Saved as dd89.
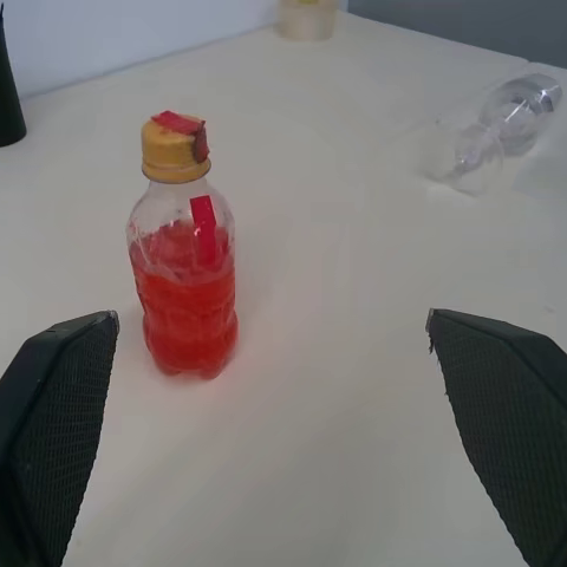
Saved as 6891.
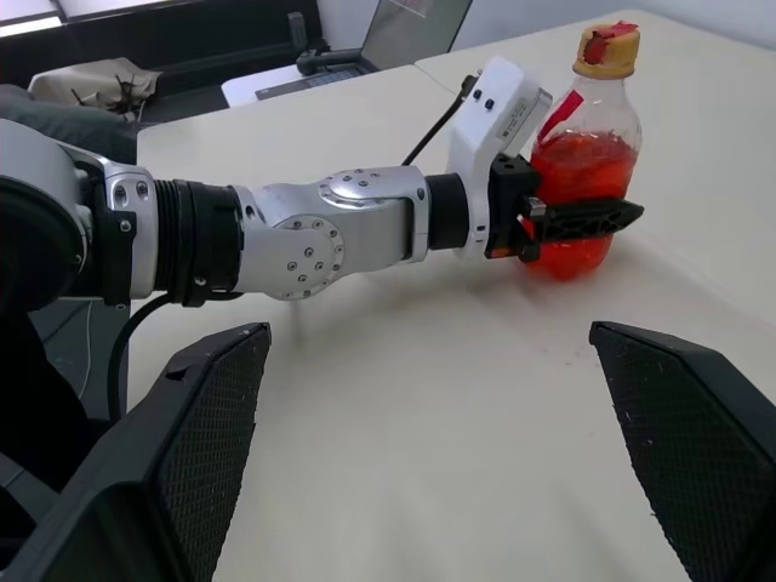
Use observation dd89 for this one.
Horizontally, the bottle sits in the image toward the left.
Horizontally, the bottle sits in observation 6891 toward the right.
